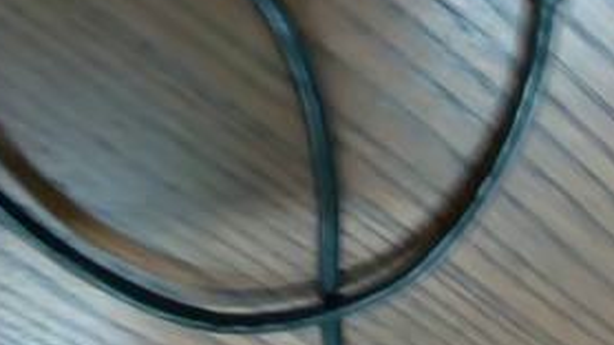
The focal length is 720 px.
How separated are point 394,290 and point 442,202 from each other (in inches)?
0.96

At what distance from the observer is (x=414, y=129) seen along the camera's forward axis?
0.151 meters

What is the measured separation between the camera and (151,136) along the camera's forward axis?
0.153 meters

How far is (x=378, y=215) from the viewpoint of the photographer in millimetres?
161

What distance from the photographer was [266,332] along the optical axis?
0.171m

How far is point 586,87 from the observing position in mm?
147

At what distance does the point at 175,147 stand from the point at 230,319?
4.5 centimetres

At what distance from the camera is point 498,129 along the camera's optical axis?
151mm

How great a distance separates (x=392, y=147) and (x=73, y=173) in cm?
6.8

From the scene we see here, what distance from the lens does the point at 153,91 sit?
0.148 metres

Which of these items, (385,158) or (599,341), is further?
(599,341)

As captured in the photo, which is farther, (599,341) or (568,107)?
(599,341)

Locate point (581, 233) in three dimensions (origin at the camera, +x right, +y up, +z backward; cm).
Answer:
(6.4, -1.4, -16.2)

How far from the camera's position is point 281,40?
0.141 meters

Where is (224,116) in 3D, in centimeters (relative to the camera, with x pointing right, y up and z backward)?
(-1.7, 1.1, -15.1)

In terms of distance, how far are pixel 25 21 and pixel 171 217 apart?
4.9 cm

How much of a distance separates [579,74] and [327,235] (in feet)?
0.208

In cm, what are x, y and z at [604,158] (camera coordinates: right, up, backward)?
(6.6, 0.3, -15.4)

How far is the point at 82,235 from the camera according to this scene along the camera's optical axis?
16.3 cm
